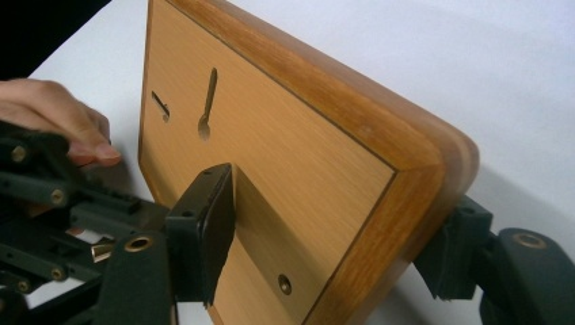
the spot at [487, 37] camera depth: 16 cm
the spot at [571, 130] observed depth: 12 cm
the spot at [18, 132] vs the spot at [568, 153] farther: the spot at [18, 132]
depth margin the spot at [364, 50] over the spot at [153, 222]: 7 cm
